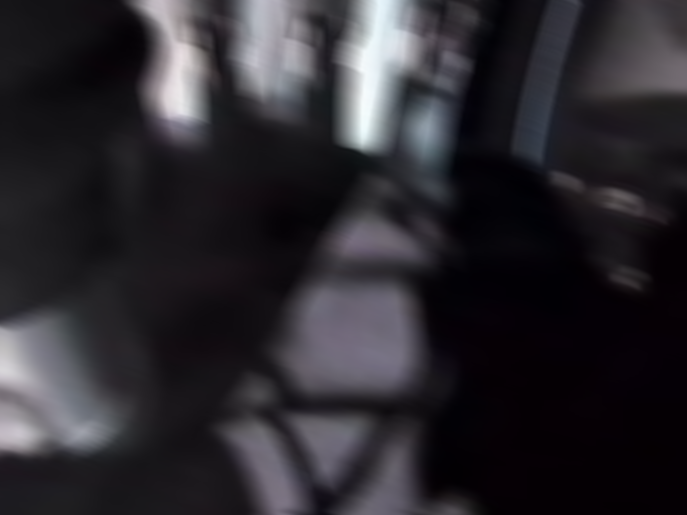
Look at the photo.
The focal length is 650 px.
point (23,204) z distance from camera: 6.2 cm.
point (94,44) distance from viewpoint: 5.8 cm.
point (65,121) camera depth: 6.0 cm.
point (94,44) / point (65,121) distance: 0.8 cm.
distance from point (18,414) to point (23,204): 4.1 cm.
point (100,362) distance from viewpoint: 8.7 cm.
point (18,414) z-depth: 8.8 cm.
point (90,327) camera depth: 8.1 cm.
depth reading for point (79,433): 9.6 cm.
